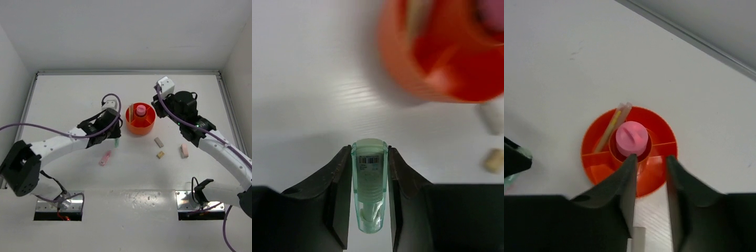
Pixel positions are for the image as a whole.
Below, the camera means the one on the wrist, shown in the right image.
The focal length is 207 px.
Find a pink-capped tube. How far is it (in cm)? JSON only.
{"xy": [631, 137], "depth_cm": 25.7}
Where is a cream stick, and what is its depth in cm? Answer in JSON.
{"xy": [612, 125], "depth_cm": 34.0}
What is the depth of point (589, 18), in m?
0.542
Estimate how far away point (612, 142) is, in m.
0.299
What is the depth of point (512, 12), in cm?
51.6
